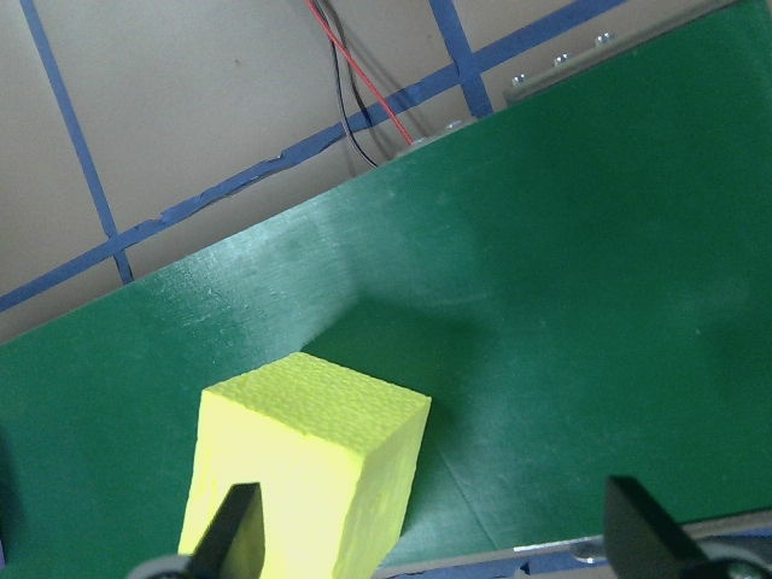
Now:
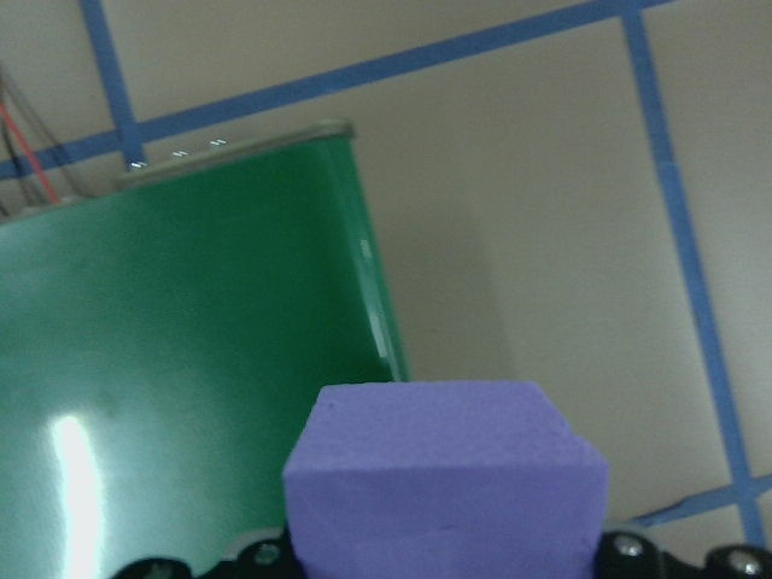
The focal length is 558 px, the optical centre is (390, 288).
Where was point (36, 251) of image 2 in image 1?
[435, 176]
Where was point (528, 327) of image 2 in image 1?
out of view
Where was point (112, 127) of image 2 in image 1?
[449, 62]
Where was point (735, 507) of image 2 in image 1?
out of view
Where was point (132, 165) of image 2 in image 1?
[471, 97]
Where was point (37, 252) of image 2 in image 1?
[436, 177]
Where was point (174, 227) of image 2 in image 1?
[568, 132]
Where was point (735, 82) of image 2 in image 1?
out of view
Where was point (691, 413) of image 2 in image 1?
out of view
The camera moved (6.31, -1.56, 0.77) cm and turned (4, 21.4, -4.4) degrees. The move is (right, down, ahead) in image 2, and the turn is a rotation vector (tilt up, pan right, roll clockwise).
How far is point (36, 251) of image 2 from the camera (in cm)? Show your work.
Same point in image 1: (435, 176)
Lens distortion: small
With the camera's turn undone = (435, 176) rotated by (-4, -21.4, 4.4) degrees = (230, 209)
Parallax in x = 230 - 36 = 194 px
Pixels from centre = 230 - 390 = -160 px
Depth = (focal length * move right - pixels from centre * move ahead) / parallax = (558 * 6.31 - (-160) * 0.77) / 194 = (3520.98 - (-123.2)) / 194 = 3644.18 / 194 = 18.8 cm
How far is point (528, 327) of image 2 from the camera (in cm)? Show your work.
Same point in image 1: out of view, so can't triangulate
Estimated depth ≈ 26.0 cm
